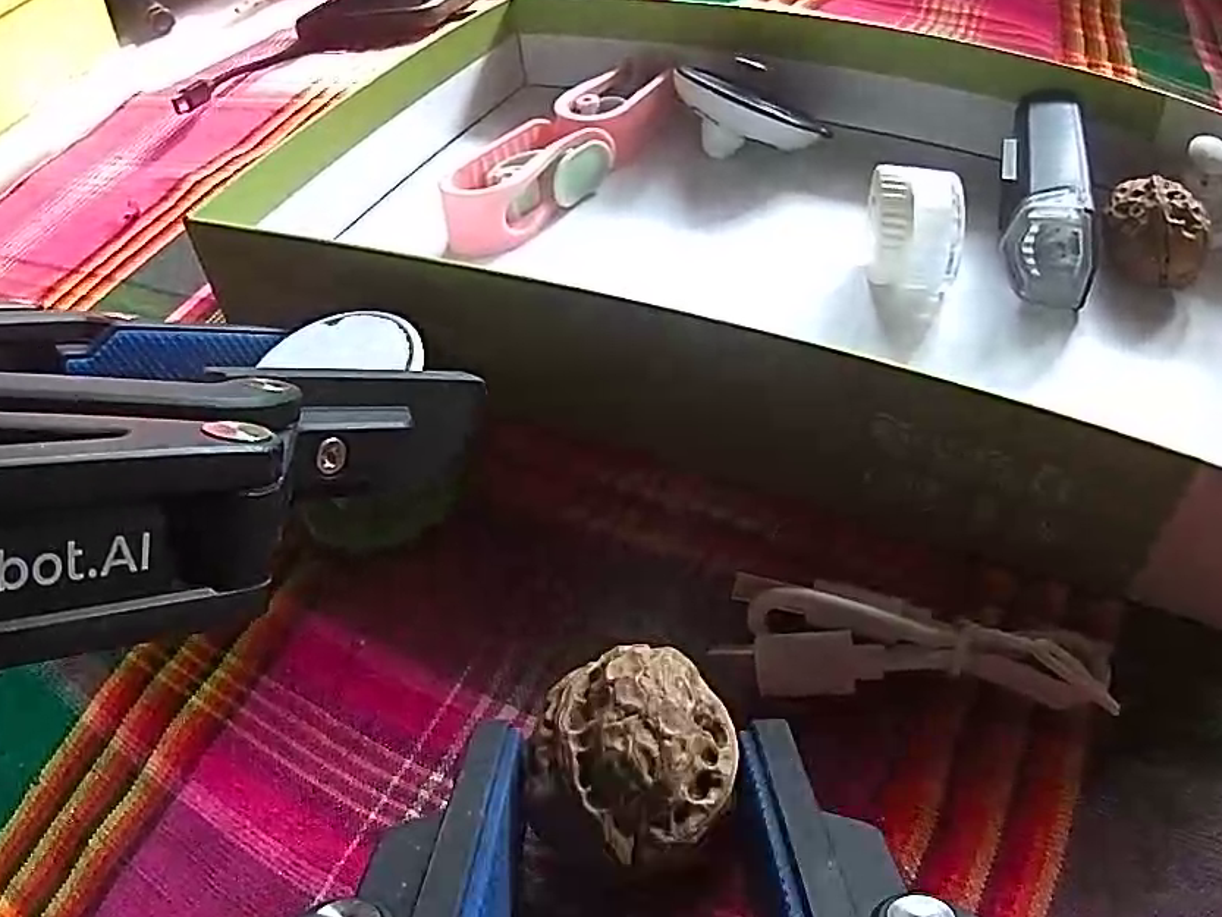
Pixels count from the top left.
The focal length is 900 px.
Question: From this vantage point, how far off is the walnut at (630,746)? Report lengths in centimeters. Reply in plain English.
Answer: The walnut at (630,746) lies at roughly 10.4 cm from the camera.

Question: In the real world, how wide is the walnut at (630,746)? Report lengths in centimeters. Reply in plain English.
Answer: Edge to edge, the walnut at (630,746) spans 2.6 cm.

